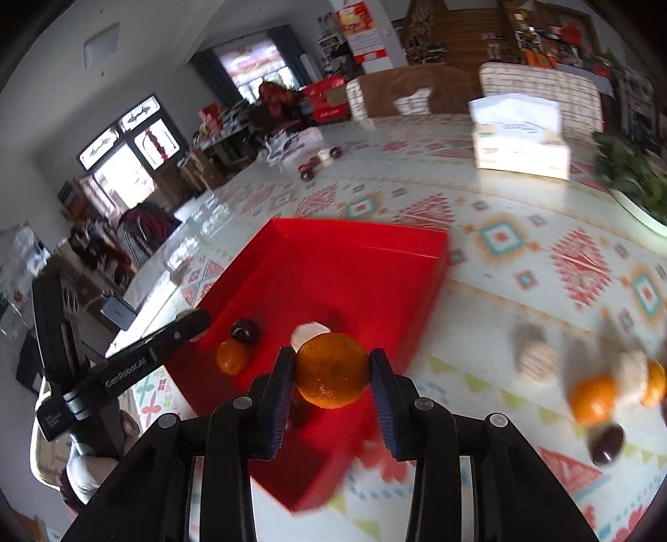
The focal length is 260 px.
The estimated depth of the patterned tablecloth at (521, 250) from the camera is 7 inches.
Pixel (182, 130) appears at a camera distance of 149 inches.
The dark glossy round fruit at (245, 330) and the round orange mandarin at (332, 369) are 6 inches apart.
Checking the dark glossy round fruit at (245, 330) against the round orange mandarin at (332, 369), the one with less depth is the round orange mandarin.
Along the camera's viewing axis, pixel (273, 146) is 28 inches out.
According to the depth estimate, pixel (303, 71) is 186 inches from the camera.
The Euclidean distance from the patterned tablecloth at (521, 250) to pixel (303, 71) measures 281 inches.
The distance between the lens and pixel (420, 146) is 15 inches.
